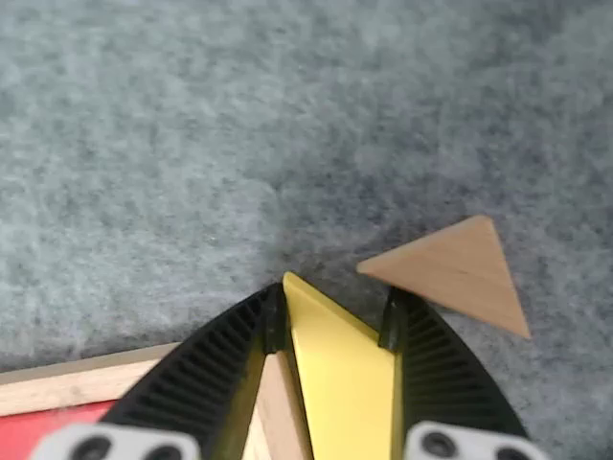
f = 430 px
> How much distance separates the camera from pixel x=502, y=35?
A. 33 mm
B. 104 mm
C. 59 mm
B
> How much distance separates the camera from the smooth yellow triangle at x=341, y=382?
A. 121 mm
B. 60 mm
A
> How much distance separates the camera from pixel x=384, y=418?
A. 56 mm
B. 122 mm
B
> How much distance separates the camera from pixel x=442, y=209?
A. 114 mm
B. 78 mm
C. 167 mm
A
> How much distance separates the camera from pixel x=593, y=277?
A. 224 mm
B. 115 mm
B
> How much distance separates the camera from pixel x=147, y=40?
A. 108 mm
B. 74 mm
A
